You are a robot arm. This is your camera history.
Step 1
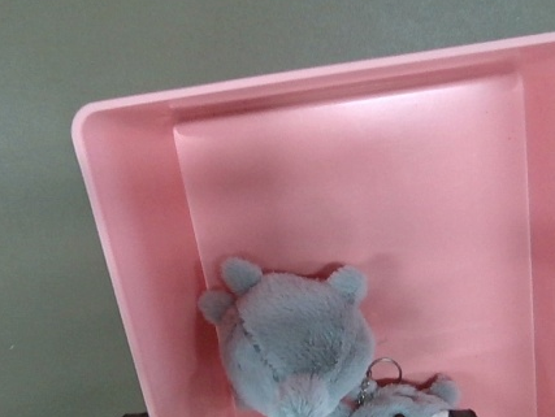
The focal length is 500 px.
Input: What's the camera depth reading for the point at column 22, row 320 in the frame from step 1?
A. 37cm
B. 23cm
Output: A.
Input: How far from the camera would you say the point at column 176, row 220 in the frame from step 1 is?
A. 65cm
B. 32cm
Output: B.
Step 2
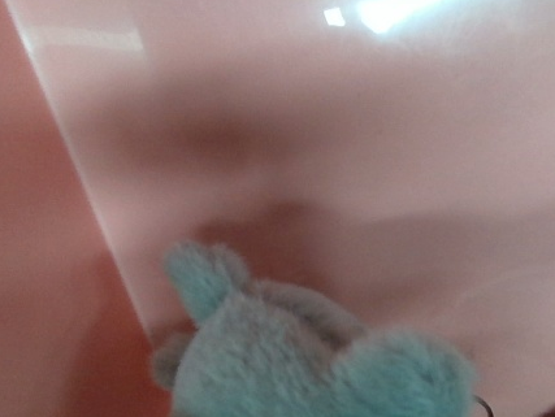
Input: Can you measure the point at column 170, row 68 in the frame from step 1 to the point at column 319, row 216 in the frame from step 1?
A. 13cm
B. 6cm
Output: A.
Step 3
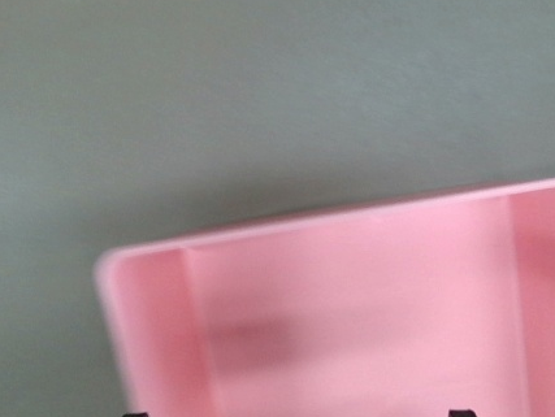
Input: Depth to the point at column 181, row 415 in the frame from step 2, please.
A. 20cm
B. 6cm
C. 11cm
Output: C.
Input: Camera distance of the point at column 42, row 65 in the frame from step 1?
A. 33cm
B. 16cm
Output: A.
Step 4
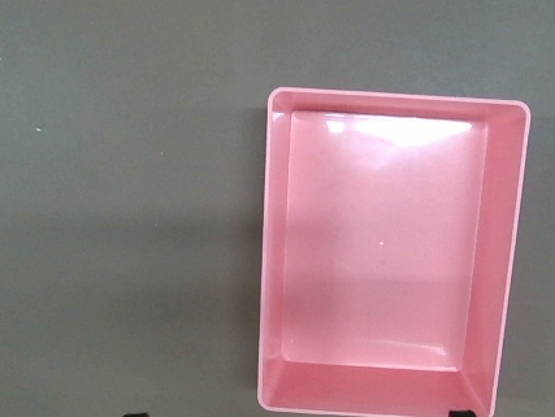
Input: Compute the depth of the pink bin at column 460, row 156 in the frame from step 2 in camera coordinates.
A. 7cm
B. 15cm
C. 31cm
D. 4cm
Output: B.
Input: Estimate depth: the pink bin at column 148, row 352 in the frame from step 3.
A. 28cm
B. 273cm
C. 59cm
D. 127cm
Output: A.
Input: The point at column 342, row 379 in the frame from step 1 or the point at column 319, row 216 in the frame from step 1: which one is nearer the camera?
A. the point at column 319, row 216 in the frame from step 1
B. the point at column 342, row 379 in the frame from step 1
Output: B.
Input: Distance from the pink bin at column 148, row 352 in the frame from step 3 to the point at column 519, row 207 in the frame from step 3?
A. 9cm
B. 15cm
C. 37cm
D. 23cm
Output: D.
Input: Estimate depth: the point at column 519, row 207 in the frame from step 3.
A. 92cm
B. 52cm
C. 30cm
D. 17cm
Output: C.
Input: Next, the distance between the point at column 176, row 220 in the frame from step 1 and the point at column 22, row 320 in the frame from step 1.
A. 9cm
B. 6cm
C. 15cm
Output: C.
